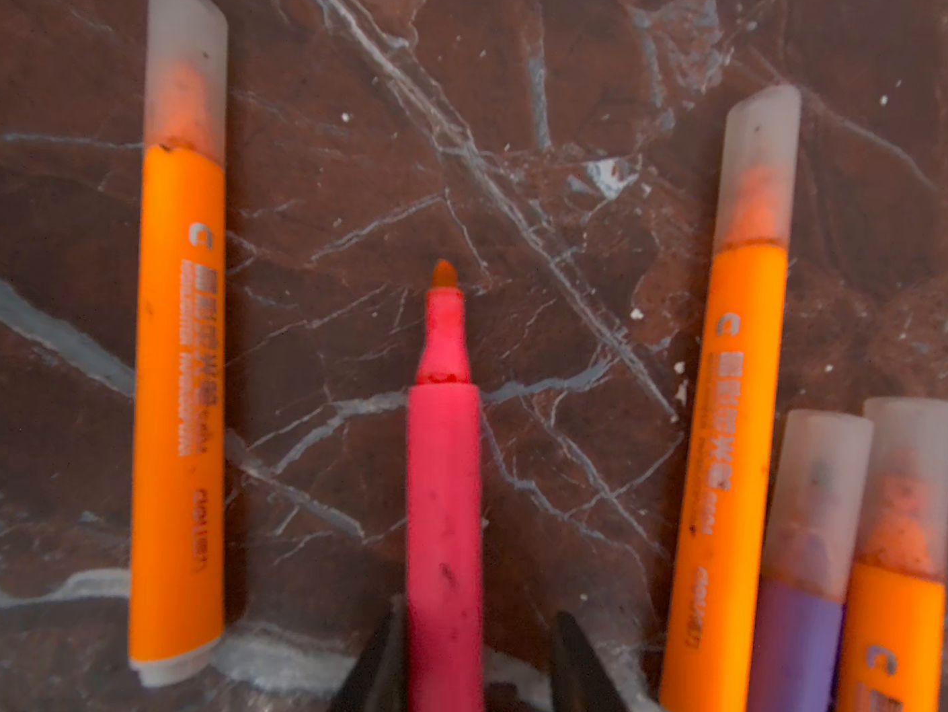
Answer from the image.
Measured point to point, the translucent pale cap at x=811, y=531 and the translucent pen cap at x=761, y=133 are 8.3 cm apart.
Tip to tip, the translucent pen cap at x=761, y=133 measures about 3.4 cm.
